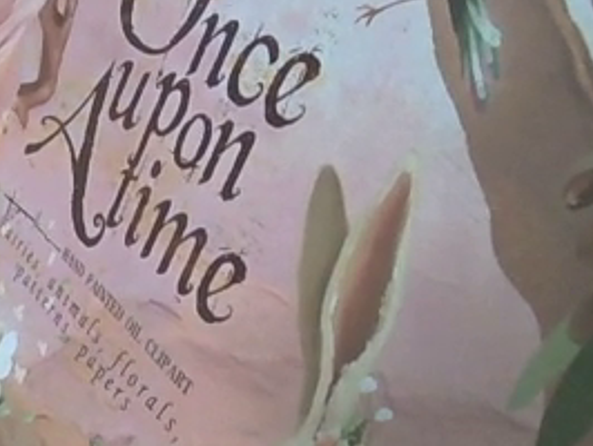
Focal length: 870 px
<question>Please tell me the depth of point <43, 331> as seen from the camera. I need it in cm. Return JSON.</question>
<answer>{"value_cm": 15.3}</answer>
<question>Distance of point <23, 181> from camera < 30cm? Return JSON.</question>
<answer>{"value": true}</answer>
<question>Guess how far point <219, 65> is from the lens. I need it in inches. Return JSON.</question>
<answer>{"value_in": 5.2}</answer>
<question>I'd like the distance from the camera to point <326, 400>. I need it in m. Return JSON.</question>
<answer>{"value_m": 0.105}</answer>
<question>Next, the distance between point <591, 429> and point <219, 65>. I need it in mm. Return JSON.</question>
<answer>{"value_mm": 76}</answer>
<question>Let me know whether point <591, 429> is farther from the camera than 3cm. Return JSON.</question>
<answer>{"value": true}</answer>
